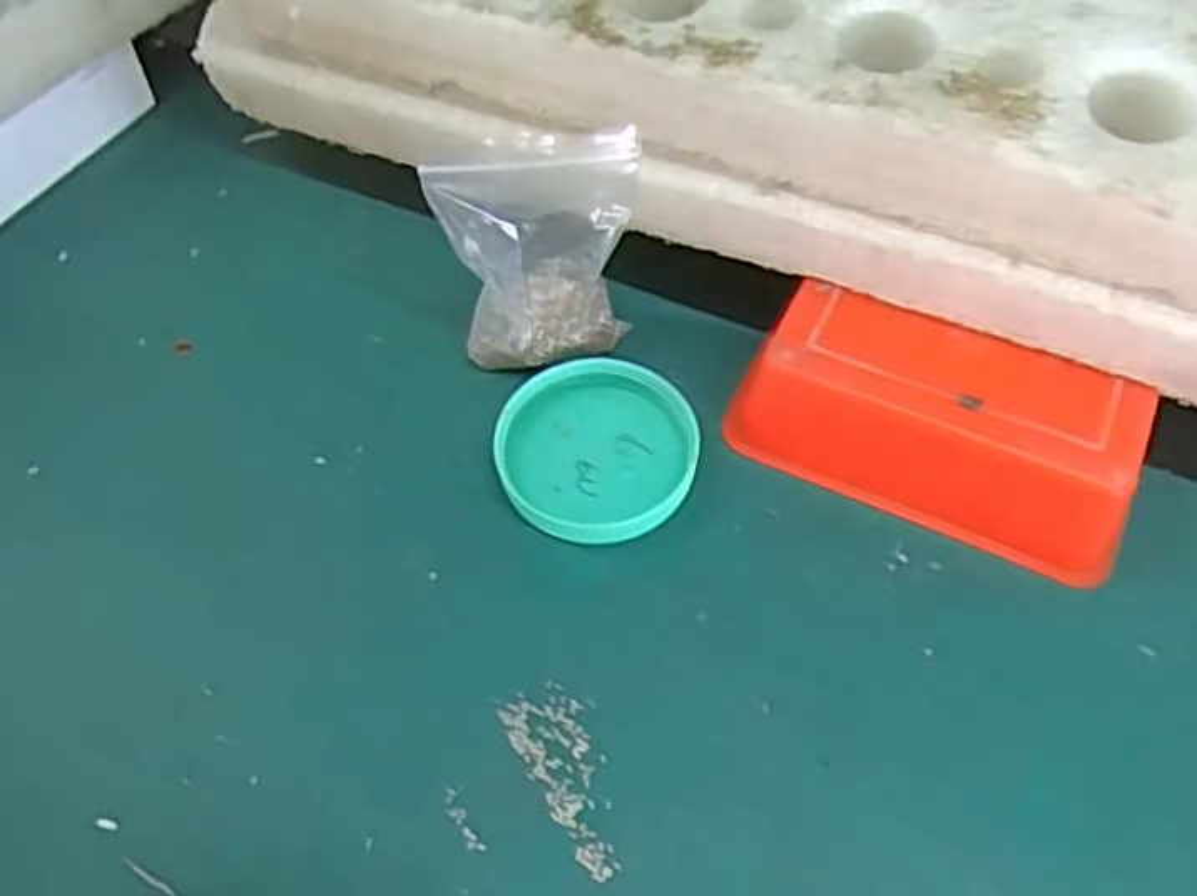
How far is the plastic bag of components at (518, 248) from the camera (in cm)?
32.8
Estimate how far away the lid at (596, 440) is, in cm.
33.0
